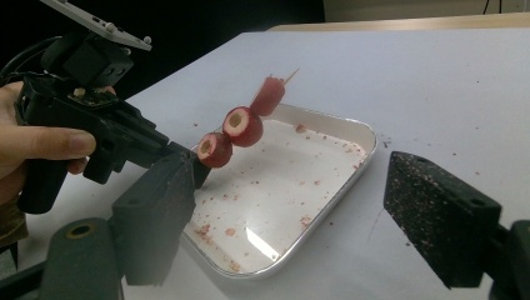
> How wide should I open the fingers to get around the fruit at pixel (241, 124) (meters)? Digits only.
0.029
